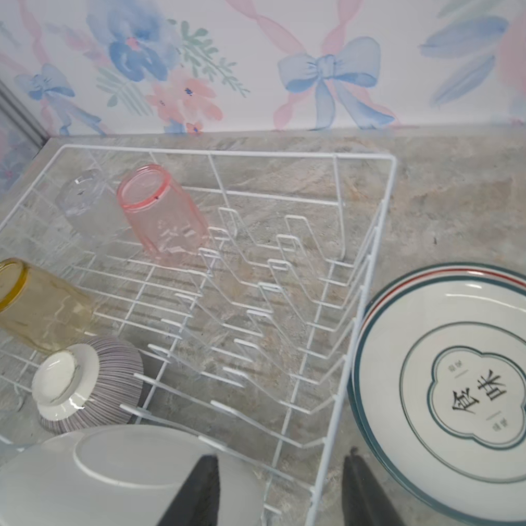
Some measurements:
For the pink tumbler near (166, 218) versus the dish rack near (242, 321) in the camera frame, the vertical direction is up.
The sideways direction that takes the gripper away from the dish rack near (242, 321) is right.
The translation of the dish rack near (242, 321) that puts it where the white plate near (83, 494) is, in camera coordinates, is 6.9 cm left, 6.8 cm down and 20.2 cm back.
